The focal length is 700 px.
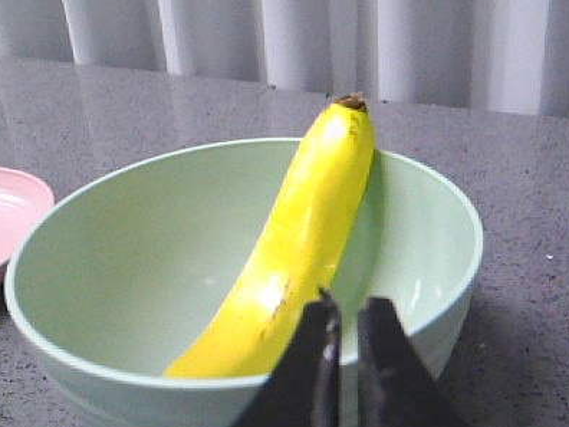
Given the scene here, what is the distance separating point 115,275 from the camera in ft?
1.201

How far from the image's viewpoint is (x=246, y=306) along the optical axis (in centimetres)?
33.7

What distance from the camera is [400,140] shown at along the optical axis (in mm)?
624

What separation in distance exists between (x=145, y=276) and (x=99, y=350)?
5.2cm

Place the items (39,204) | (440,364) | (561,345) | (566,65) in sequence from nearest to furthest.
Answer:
1. (440,364)
2. (561,345)
3. (39,204)
4. (566,65)

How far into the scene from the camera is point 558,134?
61.0cm

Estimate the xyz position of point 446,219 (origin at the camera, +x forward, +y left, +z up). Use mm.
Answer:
(328, -76, -3)

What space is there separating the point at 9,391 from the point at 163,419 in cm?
17.0

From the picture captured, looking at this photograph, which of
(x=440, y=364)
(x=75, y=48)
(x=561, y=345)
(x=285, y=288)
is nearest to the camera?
(x=440, y=364)

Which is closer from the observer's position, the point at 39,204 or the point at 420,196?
the point at 420,196

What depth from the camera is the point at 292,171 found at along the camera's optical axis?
1.178 feet

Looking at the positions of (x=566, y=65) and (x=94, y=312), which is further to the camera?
(x=566, y=65)

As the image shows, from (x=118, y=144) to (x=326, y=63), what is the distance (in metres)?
0.251

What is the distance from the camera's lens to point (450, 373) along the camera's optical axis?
0.358m

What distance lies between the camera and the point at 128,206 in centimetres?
37.6

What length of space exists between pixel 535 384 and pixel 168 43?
2.070 feet

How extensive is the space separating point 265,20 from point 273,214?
1.524 feet

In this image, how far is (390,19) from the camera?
0.689 m

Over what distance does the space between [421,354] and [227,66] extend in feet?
2.083

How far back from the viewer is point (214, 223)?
15.66 inches

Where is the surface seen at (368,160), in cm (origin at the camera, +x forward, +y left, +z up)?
(36.0, -4.3, 2.7)

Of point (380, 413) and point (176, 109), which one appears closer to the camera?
point (380, 413)

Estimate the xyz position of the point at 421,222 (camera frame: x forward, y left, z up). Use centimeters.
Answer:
(34.9, -6.9, -0.4)
